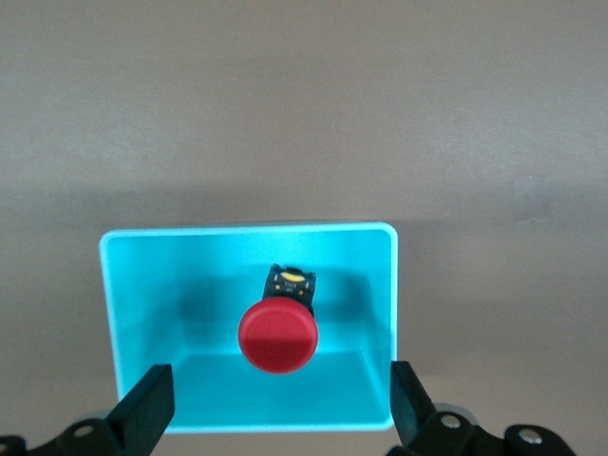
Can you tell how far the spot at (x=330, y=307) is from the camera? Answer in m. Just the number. 0.250
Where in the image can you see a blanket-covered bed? not in view
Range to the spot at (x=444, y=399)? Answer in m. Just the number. 0.260
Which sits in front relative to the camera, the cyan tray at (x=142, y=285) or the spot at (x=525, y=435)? spot at (x=525, y=435)
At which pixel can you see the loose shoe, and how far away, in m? no loose shoe in this image
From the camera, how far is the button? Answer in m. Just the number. 0.174
